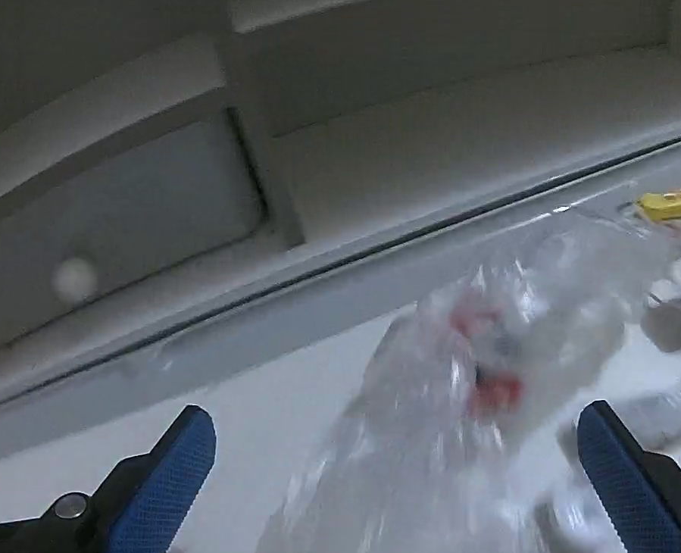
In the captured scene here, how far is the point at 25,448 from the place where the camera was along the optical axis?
0.206m

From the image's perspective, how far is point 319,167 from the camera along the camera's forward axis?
0.320m

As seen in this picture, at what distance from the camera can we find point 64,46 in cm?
26.1

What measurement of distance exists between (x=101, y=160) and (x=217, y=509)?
0.539ft

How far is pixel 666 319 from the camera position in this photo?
0.175 metres

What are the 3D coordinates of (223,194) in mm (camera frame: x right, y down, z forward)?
(-64, -44, 245)

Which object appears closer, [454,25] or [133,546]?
[133,546]

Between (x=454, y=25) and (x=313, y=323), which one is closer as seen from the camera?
(x=313, y=323)

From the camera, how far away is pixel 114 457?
0.636 ft

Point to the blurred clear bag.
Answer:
(466, 395)

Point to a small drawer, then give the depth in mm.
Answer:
[87, 243], 233 mm

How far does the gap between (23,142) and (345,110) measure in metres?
0.249

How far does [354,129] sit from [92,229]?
0.209 metres

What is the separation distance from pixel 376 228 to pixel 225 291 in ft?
0.297

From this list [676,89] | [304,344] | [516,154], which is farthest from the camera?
[676,89]

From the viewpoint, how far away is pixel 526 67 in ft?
1.250

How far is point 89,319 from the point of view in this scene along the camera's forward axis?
0.258 meters

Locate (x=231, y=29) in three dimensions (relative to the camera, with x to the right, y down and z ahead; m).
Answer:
(-0.049, -0.106, 0.177)

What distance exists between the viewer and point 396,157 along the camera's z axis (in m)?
0.308
